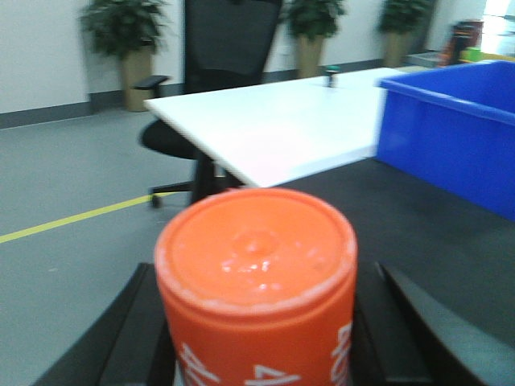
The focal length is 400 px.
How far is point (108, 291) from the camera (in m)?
1.72
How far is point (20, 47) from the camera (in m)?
3.08
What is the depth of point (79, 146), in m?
3.08
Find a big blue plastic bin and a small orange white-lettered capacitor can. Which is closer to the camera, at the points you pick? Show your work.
Big blue plastic bin: at (451, 129), depth: about 70.7 cm
Small orange white-lettered capacitor can: at (256, 257), depth: about 8.7 cm
Comparison: 8.7 < 70.7
Closer to the camera: small orange white-lettered capacitor can
